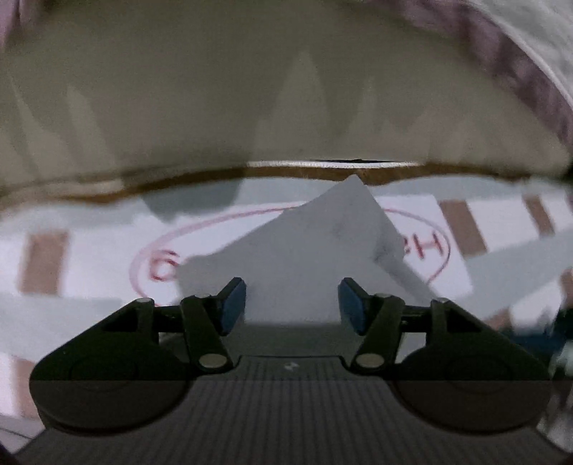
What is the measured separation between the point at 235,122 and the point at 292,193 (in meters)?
0.076

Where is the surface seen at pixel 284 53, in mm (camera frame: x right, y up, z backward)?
(-2, 114, -152)

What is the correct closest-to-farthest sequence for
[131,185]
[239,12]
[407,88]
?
[239,12]
[407,88]
[131,185]

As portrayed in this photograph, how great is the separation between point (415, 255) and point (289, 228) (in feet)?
0.352

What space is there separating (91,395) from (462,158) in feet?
1.134

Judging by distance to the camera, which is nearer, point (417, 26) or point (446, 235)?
point (417, 26)

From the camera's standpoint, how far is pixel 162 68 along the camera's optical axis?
0.147 m

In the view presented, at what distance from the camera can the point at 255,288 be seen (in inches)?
6.82

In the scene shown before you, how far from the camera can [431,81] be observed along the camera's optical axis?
0.560 feet

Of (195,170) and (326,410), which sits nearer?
(326,410)

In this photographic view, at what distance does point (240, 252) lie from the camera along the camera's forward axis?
0.190 metres

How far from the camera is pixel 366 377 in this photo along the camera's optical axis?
56mm

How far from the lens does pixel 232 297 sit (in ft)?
0.398

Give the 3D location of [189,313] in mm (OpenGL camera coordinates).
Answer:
(-35, -32, -87)

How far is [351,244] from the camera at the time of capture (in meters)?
0.195

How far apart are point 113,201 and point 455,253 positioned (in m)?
0.315

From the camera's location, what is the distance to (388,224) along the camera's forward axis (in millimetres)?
214
